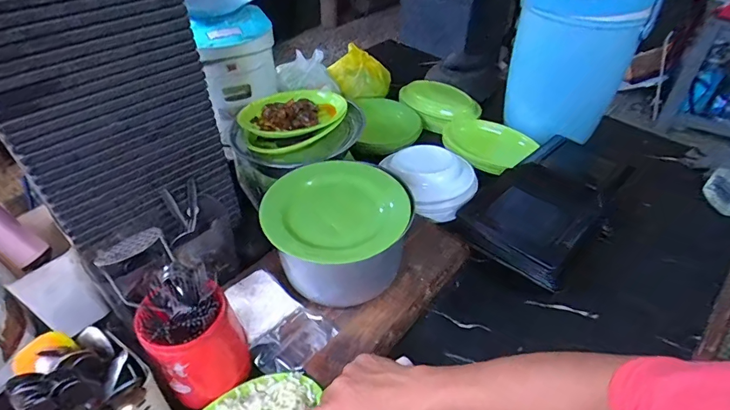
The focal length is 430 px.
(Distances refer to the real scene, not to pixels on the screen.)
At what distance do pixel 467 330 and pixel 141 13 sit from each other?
654 millimetres

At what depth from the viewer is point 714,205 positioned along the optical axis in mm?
939

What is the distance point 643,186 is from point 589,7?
1.308ft

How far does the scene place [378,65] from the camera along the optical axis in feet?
3.925

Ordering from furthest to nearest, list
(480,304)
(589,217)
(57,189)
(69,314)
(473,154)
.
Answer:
(473,154), (589,217), (480,304), (69,314), (57,189)

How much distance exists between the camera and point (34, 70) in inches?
19.16

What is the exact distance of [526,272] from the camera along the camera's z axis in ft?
2.443

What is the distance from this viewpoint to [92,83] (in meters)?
0.535

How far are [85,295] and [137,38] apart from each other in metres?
0.385

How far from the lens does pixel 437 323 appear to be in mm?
699

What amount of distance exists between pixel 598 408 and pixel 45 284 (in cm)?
70.8

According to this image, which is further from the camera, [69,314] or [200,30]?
[200,30]

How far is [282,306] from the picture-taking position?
0.675 m

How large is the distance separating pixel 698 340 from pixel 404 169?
0.592 metres

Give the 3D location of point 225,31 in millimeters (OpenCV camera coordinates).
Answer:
(-290, -362, 887)

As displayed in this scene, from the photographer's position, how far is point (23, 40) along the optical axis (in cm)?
46.8

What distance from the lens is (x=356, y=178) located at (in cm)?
71.5

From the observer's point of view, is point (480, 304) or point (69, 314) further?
point (480, 304)

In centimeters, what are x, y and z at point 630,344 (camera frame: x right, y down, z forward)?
(43.2, 22.7, 69.5)

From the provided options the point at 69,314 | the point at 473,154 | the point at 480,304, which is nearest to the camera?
the point at 69,314

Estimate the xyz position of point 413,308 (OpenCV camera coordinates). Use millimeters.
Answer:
(81, 171, 705)

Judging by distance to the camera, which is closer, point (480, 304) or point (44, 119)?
point (44, 119)

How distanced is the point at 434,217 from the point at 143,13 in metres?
0.589
